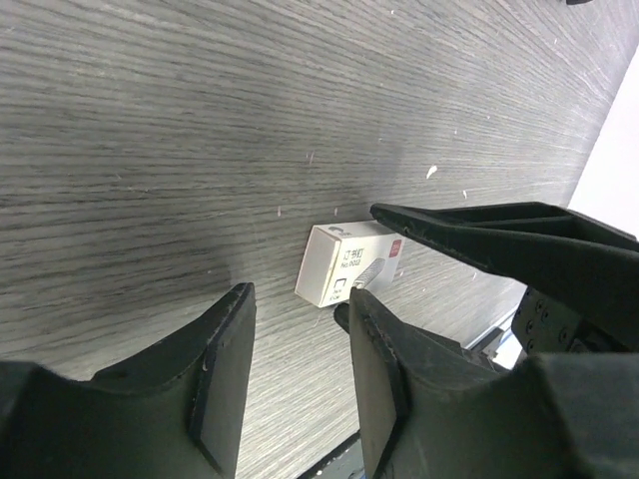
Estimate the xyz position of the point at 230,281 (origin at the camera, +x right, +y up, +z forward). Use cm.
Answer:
(-3.1, -1.5, 14.8)

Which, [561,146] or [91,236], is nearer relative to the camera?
[91,236]

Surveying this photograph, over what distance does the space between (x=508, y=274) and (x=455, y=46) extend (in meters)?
0.12

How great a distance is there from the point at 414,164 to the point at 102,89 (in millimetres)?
158

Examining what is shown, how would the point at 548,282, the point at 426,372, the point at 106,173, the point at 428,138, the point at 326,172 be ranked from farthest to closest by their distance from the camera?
the point at 428,138
the point at 326,172
the point at 548,282
the point at 106,173
the point at 426,372

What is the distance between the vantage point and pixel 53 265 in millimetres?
99

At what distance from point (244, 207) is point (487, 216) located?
10.9 centimetres

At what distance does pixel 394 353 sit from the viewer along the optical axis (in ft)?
0.28

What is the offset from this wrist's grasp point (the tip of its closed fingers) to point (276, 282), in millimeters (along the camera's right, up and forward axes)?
(-10, 2, 19)

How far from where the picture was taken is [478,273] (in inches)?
15.64

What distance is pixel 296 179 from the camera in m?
0.15

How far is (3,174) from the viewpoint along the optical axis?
0.09 metres

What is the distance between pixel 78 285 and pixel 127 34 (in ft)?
0.20

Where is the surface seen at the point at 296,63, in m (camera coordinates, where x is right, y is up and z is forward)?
(-0.007, 0.055, 0.134)

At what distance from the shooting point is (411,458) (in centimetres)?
6.4

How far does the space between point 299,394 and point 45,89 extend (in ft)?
0.59

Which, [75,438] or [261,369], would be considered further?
[261,369]

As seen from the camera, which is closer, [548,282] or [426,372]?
[426,372]

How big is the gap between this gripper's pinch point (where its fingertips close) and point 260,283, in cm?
1.9

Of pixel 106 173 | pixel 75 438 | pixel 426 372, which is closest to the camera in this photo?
pixel 75 438

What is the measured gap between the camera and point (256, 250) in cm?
15.2

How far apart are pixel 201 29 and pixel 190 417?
0.09 metres

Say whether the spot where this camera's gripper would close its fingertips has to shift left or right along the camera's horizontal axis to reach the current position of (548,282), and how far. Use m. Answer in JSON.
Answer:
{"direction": "right", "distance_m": 0.078}

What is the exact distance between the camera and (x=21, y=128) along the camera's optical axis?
0.277 feet

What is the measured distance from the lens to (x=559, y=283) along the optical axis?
0.13m

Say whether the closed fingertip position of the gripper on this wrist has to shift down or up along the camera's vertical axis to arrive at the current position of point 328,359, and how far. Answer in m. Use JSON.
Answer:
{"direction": "down", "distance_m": 0.046}

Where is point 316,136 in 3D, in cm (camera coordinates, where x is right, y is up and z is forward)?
(-0.1, 3.7, 15.4)
